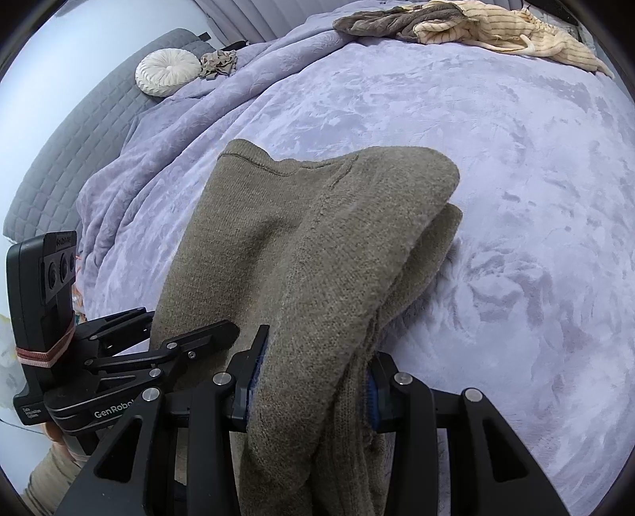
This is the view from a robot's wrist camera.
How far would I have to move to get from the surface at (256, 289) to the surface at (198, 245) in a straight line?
Somewhere around 5.4 centimetres.
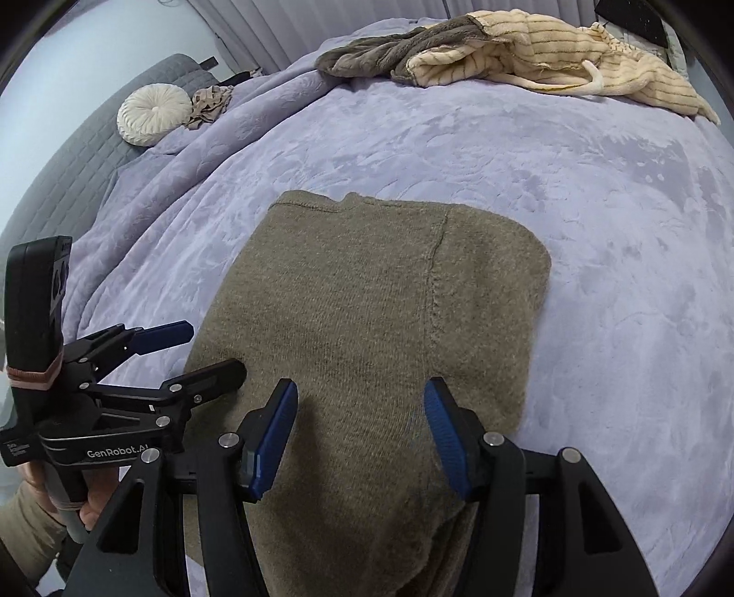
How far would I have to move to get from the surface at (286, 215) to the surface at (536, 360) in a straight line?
Somewhere around 20.9 centimetres.
